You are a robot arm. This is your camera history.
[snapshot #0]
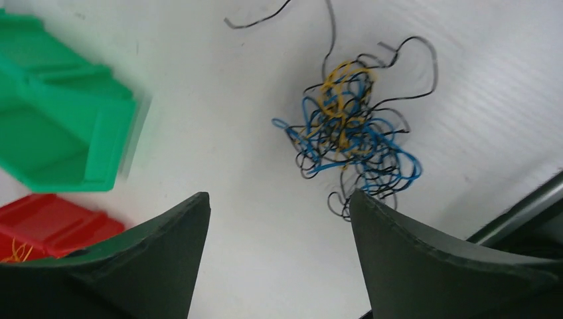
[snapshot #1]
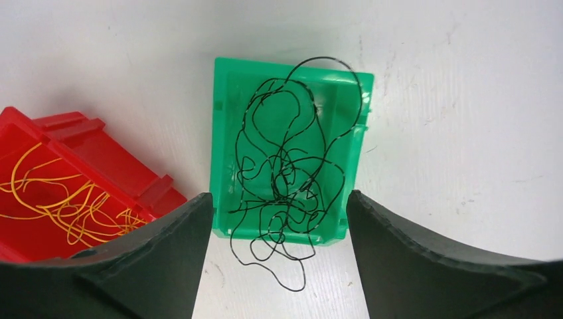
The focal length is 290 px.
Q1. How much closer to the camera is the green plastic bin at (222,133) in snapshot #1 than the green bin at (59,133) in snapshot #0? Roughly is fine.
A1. 11 centimetres

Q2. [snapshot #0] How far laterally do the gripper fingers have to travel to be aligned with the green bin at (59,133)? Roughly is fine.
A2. 26 centimetres to the left

